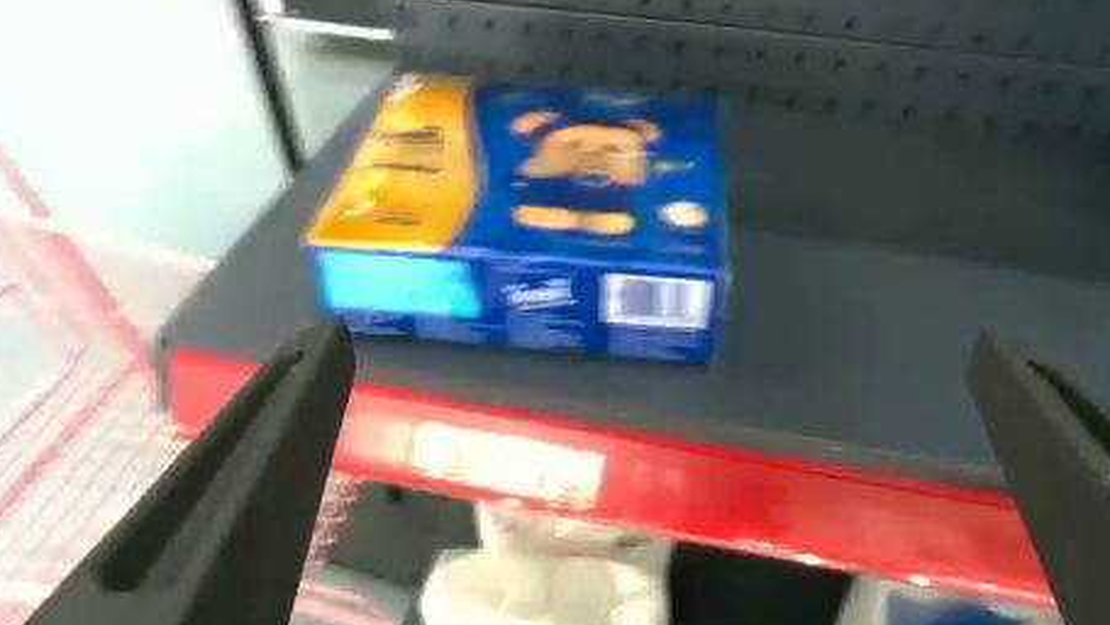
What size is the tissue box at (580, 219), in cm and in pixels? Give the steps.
Real span ≈ 15.5 cm
Edges: (331, 198), (722, 232)
Span in the image = √((722 − 331)² + (232 − 198)²) = 392 px
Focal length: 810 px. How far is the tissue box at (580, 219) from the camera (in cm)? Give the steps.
Depth = focal length × real span ÷ span in the image = 810 × 15.5 ÷ 392 = 32.0 cm
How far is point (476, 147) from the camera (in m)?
0.345
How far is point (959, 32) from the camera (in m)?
0.464
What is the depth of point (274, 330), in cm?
33.8
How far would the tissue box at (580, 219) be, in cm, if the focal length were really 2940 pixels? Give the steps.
Depth = focal length × real span ÷ span in the image = 2940 × 15.5 ÷ 392 = 116.2 cm
